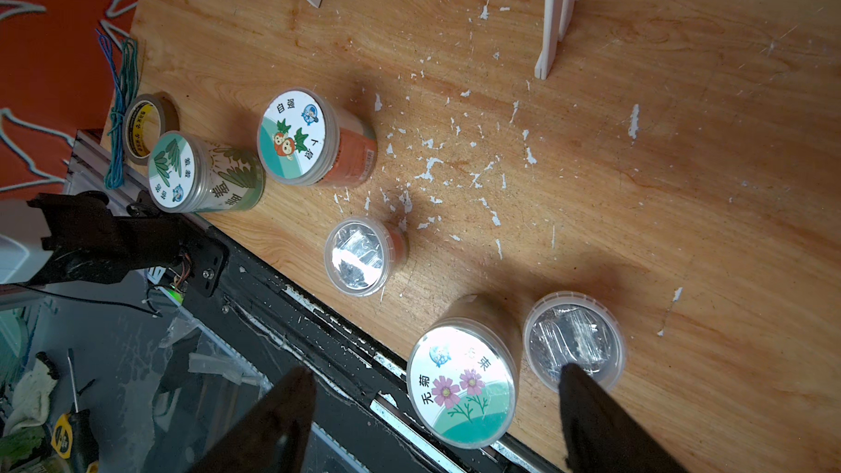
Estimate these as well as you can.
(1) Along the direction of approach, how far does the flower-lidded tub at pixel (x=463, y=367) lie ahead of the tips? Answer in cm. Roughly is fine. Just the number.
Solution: 9
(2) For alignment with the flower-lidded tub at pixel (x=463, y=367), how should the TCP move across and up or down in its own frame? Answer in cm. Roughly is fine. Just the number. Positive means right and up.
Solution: [+2, -11]
